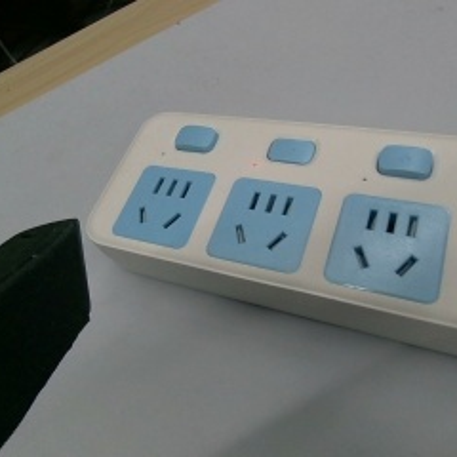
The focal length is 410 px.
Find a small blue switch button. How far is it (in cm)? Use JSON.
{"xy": [404, 160], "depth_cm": 14.2}
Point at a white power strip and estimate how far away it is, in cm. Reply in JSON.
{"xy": [328, 223], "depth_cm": 14.0}
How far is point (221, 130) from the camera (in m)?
0.175
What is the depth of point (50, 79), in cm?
32.3
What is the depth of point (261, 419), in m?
0.141
